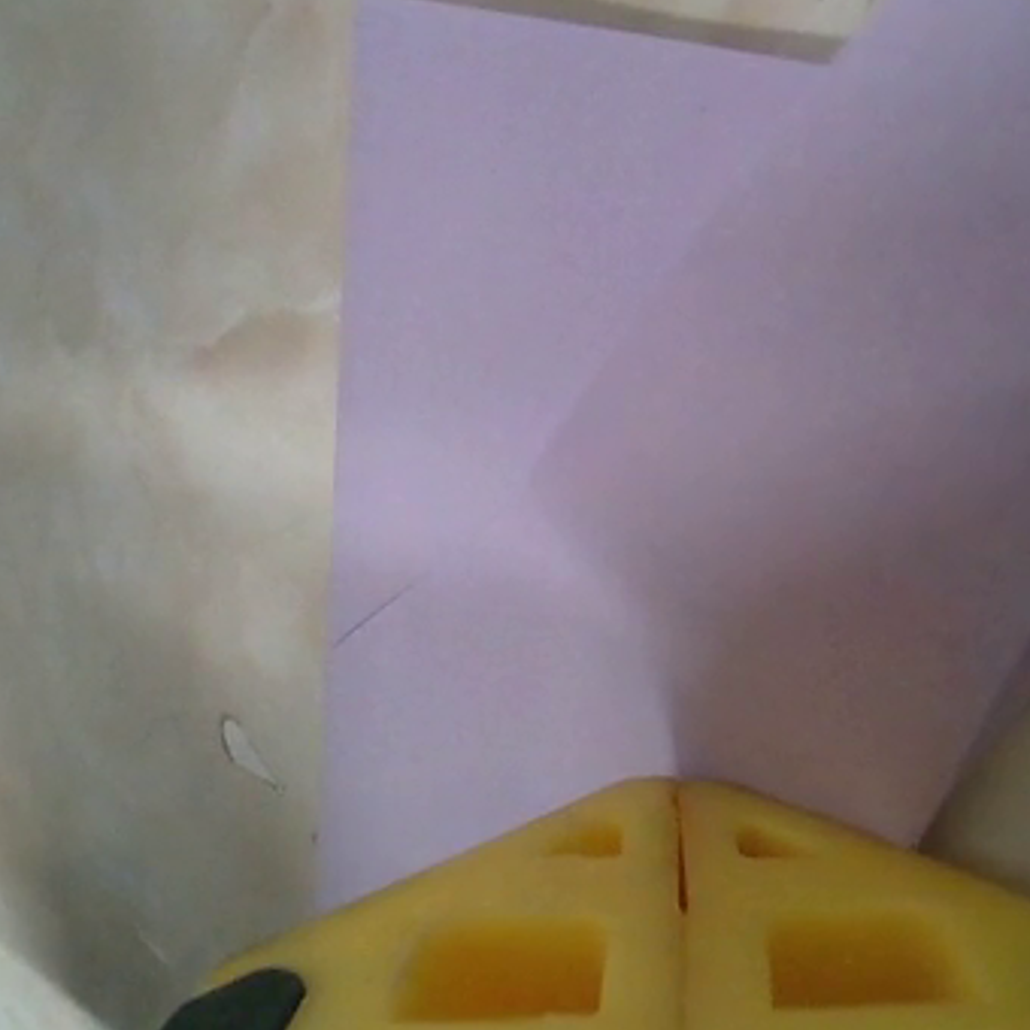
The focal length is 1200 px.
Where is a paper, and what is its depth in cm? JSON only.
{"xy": [755, 368], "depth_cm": 8.2}
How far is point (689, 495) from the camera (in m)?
0.087
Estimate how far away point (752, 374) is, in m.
0.082
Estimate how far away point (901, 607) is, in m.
0.078
